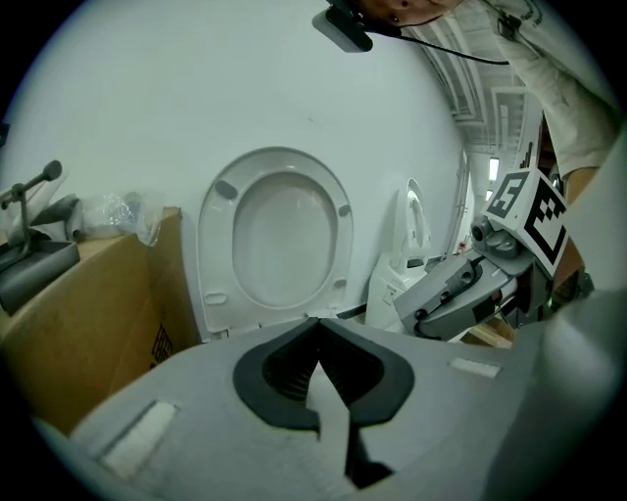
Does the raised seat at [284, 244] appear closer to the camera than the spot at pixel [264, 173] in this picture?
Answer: No
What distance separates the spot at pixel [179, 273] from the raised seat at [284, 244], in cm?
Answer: 37.8 centimeters
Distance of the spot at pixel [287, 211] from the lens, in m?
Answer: 0.303 meters
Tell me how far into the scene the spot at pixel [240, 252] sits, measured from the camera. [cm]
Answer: 26.6 centimeters
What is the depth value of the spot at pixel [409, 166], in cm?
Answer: 84.5 centimeters
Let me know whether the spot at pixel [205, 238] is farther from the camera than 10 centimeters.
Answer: Yes
